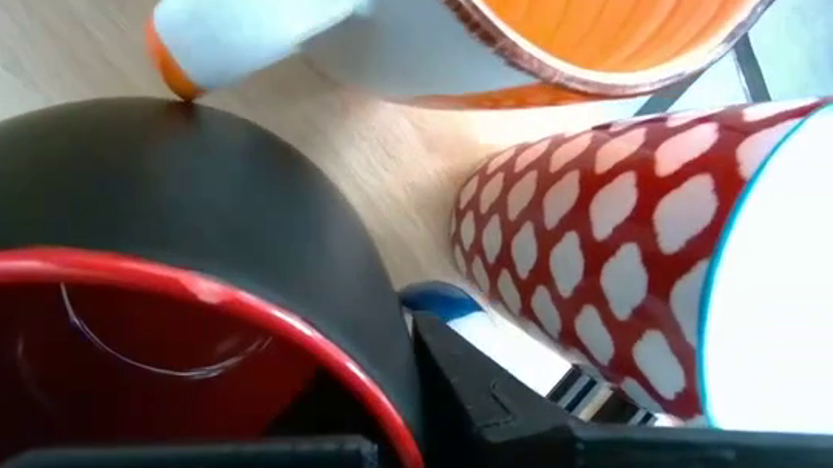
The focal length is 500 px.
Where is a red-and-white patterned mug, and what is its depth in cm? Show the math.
Pixel: (598, 220)
Endpoints: (642, 118), (642, 405)
Size in the image = 405 - 118 = 287 px
Actual size ~ 7.3 cm
Depth = focal length * actual size / size in the image = 500 * 7.3 / 287 = 12.7 cm
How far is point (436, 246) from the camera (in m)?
0.194
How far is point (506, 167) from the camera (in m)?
0.166
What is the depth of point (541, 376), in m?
0.223
